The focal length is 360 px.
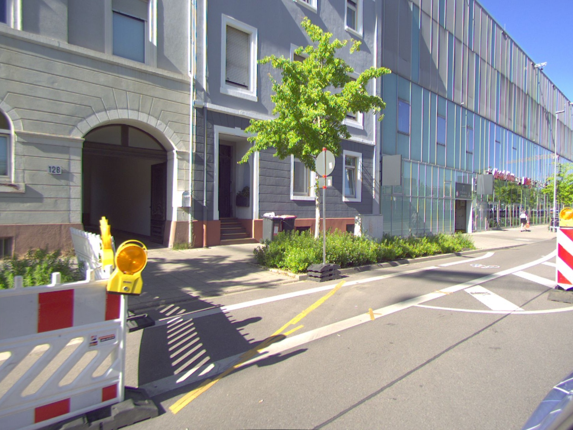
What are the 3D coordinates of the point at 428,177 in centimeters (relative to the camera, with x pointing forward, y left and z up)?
(2271, -896, 230)

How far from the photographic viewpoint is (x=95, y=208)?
1884 centimetres

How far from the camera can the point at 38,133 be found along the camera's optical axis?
8.50 meters

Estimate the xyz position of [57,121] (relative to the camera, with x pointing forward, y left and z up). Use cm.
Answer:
(878, 575, 226)

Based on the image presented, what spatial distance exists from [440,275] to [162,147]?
893 centimetres

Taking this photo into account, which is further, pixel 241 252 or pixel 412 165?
pixel 412 165

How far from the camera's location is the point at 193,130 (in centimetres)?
1137

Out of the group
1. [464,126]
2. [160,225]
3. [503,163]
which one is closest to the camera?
[160,225]

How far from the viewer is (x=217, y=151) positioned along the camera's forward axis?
529 inches

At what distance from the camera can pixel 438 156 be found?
77.5ft

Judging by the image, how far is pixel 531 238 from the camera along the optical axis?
78.3 ft

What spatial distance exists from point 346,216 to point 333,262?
8.65 m

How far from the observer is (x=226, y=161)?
45.4 ft

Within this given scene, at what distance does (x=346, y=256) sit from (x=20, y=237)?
8.02 m

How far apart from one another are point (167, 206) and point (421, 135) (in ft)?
54.7

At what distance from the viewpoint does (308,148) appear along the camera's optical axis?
9578 mm

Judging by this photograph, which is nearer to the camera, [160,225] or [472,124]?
[160,225]

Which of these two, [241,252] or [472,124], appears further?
[472,124]

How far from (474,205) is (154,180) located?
2490cm

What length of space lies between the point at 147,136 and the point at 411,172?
15664 millimetres

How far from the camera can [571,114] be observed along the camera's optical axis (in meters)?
52.2

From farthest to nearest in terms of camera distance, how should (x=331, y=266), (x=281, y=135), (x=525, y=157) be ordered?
(x=525, y=157)
(x=281, y=135)
(x=331, y=266)

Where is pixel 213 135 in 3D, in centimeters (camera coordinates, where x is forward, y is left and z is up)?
(1183, 246, 256)
